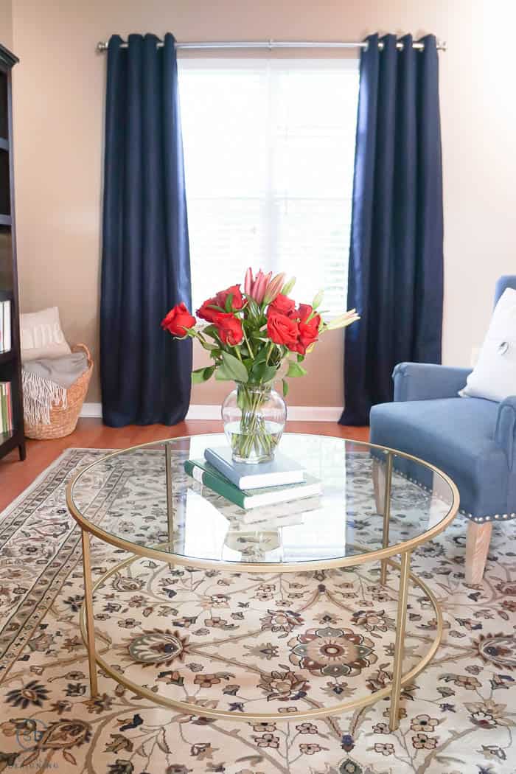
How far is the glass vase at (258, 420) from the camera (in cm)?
186.8
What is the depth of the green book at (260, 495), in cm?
177.2
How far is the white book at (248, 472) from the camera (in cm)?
180.6
